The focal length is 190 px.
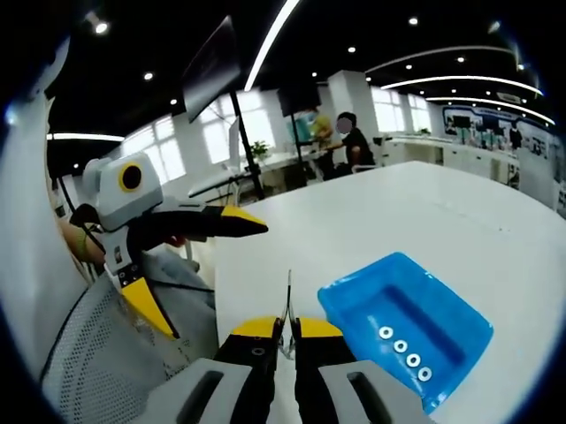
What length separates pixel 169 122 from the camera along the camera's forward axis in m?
3.10

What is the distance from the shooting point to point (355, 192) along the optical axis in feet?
1.93

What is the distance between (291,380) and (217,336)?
5.08 inches

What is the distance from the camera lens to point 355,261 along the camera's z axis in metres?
0.29

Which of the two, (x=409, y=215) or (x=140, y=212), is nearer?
(x=140, y=212)

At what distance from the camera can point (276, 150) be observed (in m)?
4.10

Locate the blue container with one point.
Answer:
[442, 305]

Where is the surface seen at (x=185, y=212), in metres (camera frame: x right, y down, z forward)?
(-0.103, -0.015, 0.172)

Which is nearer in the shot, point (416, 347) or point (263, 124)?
point (416, 347)

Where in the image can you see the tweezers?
[289,305]

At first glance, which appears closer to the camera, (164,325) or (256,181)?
(164,325)

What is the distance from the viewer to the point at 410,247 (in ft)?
0.92

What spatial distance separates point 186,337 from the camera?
181 mm

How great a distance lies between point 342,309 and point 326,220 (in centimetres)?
27.5

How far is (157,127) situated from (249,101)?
2.22m

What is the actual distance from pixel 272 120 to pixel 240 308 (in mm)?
4433

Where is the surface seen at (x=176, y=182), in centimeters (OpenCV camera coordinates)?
(-248.3, -102.6, 364.5)

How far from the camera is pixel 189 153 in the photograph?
3.53m

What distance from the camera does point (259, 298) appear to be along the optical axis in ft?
0.87
